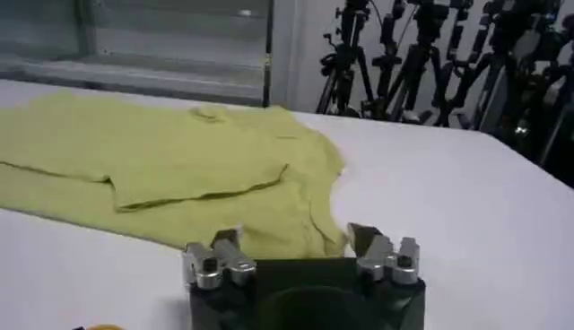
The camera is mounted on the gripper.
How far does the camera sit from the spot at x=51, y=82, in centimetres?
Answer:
Approximately 119.6 centimetres.
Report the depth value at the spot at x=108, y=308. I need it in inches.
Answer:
It's 6.9 inches away.
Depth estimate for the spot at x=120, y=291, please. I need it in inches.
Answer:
Somewhere near 7.3 inches.
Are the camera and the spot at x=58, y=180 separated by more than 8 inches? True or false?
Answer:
True.
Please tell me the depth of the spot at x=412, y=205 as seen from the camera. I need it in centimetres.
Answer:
Maybe 30.4 centimetres.
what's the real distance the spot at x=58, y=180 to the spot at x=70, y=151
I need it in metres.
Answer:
0.071 metres or so.
